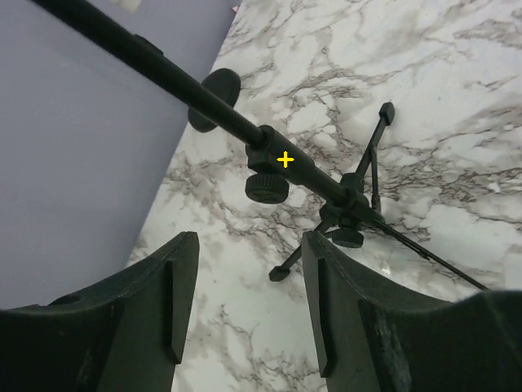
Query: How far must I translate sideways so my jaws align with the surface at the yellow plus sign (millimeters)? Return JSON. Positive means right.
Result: {"right_mm": 18}
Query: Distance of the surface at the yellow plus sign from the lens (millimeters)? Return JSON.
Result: {"answer_mm": 163}
